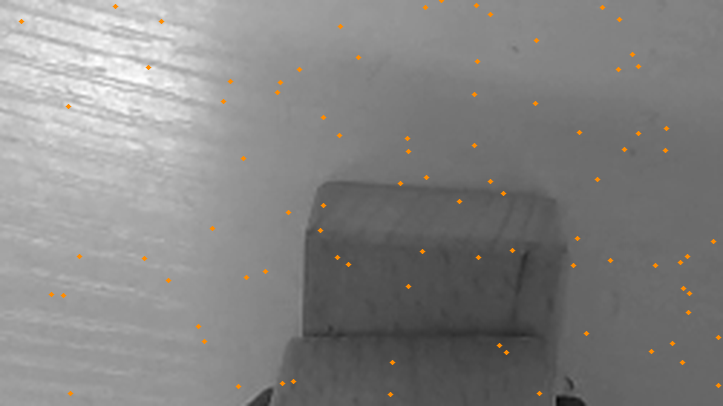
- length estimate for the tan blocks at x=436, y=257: 3.0 cm
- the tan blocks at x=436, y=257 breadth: 1.8 cm
